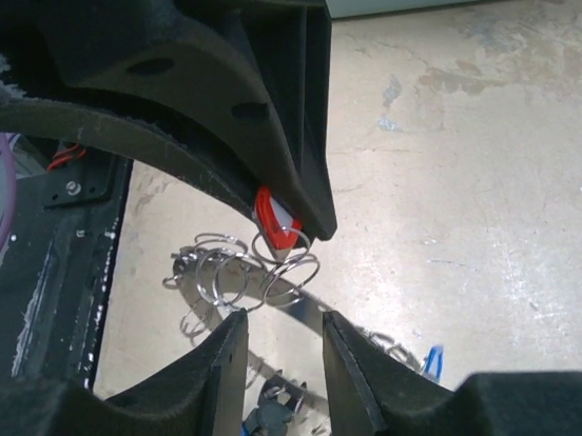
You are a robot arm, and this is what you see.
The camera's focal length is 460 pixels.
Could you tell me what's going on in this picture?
A gripper's two fingers point towards loops of curly metal wire and a flat metal strip, with a large black curved object with a red and white part above them, over a pale, scuffed surface.
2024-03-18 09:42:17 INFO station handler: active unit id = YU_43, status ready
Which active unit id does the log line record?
YU_43
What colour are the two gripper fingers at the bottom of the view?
Black
When you look at this picture and think about how far things are from the camera, which would you say is nearer, the spot at pixel (432, 361) or the spot at pixel (268, 213)?
the spot at pixel (268, 213)
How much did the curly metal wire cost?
I can't tell the price of the wire from a photo.
